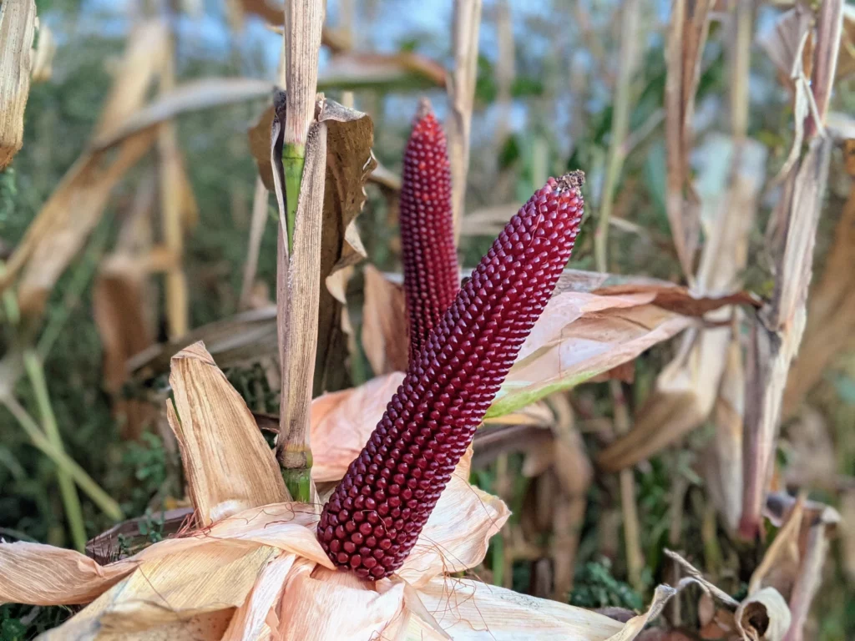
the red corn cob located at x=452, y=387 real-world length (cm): 18
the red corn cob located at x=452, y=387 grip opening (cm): 4
